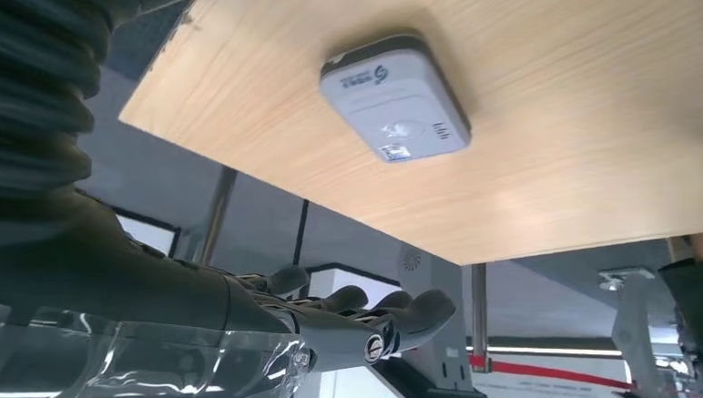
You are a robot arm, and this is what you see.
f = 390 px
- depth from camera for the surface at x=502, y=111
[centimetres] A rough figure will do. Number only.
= 31
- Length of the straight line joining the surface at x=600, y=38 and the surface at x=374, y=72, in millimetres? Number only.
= 140
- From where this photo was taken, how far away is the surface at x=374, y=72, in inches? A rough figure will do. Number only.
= 10
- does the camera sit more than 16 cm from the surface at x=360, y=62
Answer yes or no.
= Yes
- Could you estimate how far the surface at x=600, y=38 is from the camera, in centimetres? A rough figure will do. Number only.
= 24
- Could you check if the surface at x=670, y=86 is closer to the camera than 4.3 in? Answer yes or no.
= No
